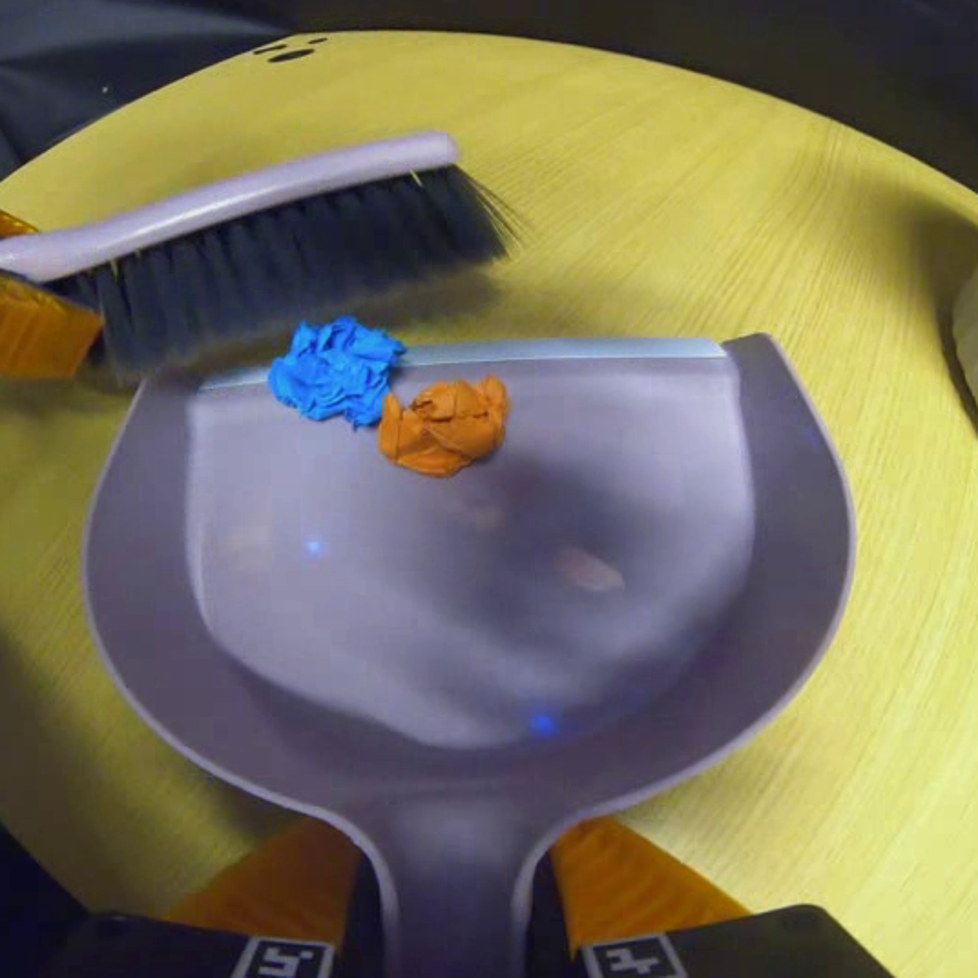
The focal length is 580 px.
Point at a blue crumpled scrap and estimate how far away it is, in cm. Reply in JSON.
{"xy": [338, 367], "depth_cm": 17.5}
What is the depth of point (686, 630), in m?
0.149
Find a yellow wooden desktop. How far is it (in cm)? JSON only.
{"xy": [922, 747], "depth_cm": 13.2}
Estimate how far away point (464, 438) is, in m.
0.168
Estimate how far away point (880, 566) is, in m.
0.156
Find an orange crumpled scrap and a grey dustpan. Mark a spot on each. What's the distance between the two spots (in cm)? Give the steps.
Orange crumpled scrap: at (444, 424), depth ≈ 17.0 cm
Grey dustpan: at (484, 601), depth ≈ 16.1 cm
Offset in the image plane ≈ 5.9 cm
Depth offset = 17.0 − 16.1 = 0.9 cm
Straight-line distance = √(offset in the image plane² + depth offset²) = √(5.9² + 0.9²) = 6.0 cm
